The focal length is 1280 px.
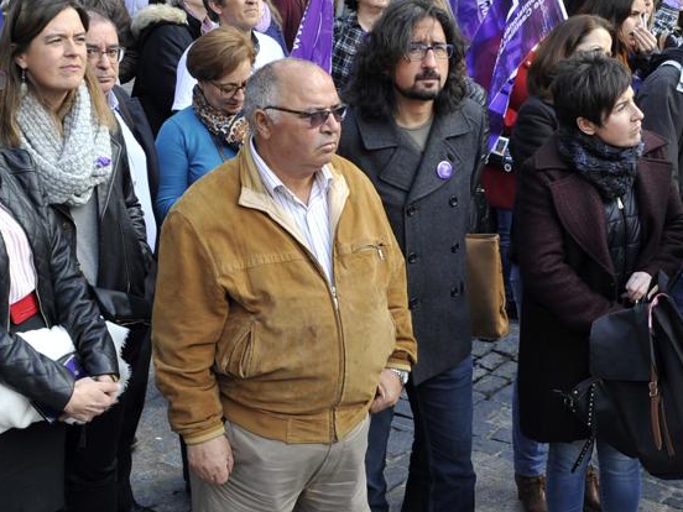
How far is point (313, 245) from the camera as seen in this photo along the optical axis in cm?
349

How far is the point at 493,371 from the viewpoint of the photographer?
664 cm

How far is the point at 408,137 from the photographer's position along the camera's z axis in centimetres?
415

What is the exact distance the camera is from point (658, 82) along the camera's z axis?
512cm

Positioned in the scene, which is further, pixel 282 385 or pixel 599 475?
pixel 599 475

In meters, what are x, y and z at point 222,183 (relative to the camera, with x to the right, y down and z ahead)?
(-0.32, -0.19, 3.46)

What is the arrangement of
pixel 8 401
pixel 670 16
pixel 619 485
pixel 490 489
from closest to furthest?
pixel 8 401, pixel 619 485, pixel 490 489, pixel 670 16

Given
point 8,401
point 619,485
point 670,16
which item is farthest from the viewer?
point 670,16

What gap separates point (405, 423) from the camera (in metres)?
5.94

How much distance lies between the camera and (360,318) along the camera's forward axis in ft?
11.7

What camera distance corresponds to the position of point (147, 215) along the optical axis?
428 centimetres

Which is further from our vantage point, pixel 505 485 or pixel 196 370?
pixel 505 485

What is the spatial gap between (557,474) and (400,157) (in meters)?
1.22

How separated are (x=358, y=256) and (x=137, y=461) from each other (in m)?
2.36

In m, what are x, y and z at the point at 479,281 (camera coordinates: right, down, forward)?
(0.47, 0.09, 4.36)

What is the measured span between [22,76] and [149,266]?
72cm

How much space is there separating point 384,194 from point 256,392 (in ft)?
2.89

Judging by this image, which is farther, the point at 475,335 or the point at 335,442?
the point at 475,335

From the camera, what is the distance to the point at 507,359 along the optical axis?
6.82 m

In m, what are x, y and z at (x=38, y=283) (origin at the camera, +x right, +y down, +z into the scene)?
(-0.81, 0.07, 3.58)

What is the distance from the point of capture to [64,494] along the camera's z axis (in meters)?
4.01

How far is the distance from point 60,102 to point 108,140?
181mm

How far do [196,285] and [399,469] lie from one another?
235cm
